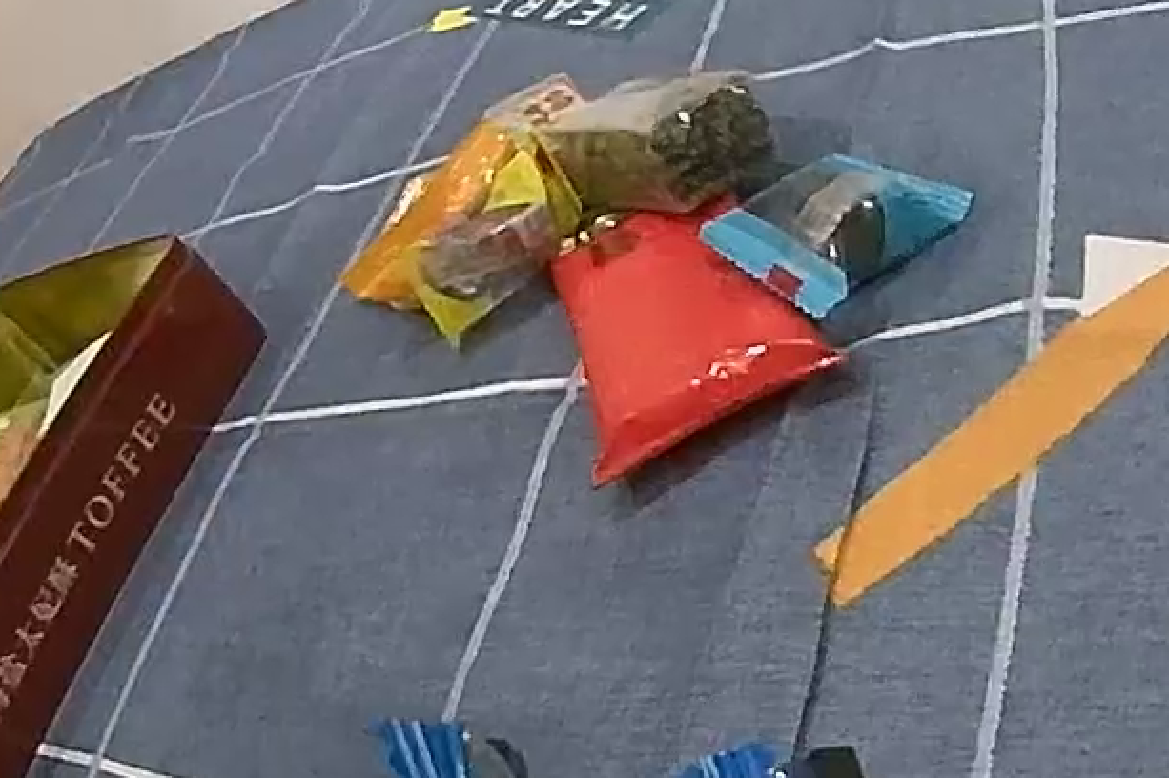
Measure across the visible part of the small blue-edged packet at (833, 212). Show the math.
Actual span ~ 3.1 cm
Edge pixels: (802, 166), (877, 276)
Span in pixels = sqrt((877 - 802)**2 + (276 - 166)**2) = 133 px
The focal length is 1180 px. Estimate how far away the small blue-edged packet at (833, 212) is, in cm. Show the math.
Depth = focal length * actual span / span in pixels = 1180 * 3.1 / 133 = 27.5 cm
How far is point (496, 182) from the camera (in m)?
0.329
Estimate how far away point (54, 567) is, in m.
0.330
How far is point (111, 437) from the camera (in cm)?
35.0
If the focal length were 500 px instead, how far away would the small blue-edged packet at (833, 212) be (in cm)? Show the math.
Depth = focal length * actual span / span in pixels = 500 * 3.1 / 133 = 11.7 cm
